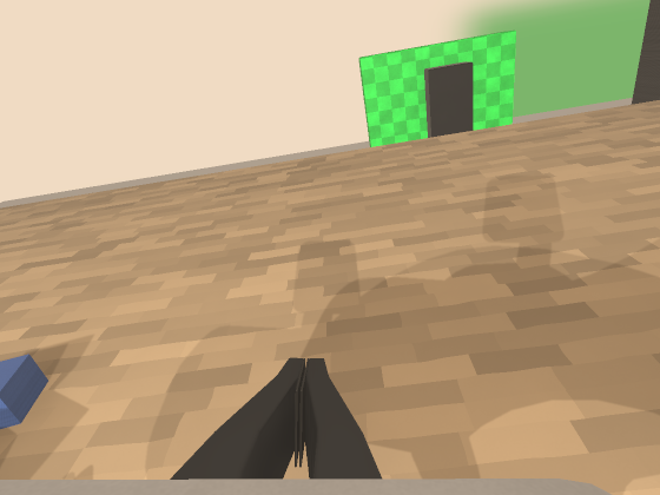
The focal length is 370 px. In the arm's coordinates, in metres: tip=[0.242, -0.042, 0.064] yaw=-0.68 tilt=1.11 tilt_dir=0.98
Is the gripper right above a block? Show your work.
Block: pixel (1, 394)
Where the gripper would land if lowered vertically: (322, 444)
Gap right in the image ≈ -0.161 m
Gap up in the image ≈ 0.032 m
Image right, in the arm's axes = (cos(yaw), sin(yaw)) = (cos(-0.68), sin(-0.68)) = (0.778, -0.629)
Image up, in the arm's axes = (-sin(yaw), cos(yaw)) = (0.629, 0.778)
Move = gap right × image right + gap up × image up = -0.161 × (0.778, -0.629) + 0.032 × (0.629, 0.778) = (-0.105, 0.126) m
Target = tip + move = (0.242, -0.042) + (-0.105, 0.126) = (0.137, 0.084) m
Length of the move = √((-0.105)² + 0.126²) = 0.164 m
Lined up (within 0.02 m)? 0.164 ≥ 0.02, so no
